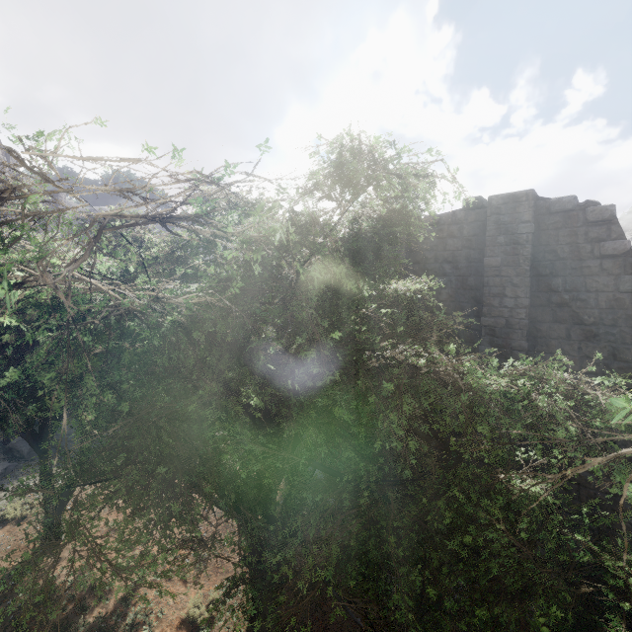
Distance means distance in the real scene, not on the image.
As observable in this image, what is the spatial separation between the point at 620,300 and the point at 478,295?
11.9 feet

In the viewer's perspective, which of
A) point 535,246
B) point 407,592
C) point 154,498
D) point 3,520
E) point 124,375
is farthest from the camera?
point 3,520

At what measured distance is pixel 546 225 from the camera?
9.77m

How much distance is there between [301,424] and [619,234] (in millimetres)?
10245

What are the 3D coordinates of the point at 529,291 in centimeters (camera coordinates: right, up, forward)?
(670, 76, 991)

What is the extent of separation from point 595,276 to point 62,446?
2235cm

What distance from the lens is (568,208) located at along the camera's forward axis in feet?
30.8

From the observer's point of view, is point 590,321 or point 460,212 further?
point 460,212

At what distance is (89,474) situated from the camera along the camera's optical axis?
5.06 m

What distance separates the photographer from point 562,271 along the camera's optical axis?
375 inches

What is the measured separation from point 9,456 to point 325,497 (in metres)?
17.7

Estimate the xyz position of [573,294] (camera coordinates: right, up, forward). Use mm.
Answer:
(7619, 629, 9359)

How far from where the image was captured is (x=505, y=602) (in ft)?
11.8

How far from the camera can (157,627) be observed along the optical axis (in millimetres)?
8344

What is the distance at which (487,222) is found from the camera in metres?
10.5

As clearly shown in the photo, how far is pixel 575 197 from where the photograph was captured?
926 cm

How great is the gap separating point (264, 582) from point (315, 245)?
513 cm

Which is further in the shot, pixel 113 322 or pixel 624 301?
pixel 624 301

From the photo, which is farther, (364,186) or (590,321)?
(590,321)

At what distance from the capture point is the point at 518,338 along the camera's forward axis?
999 centimetres

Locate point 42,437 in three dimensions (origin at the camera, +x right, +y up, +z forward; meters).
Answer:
(-8.55, -3.82, 9.90)

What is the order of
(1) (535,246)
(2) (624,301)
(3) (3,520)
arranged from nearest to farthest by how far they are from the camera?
(2) (624,301) → (1) (535,246) → (3) (3,520)

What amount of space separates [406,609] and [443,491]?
168 cm
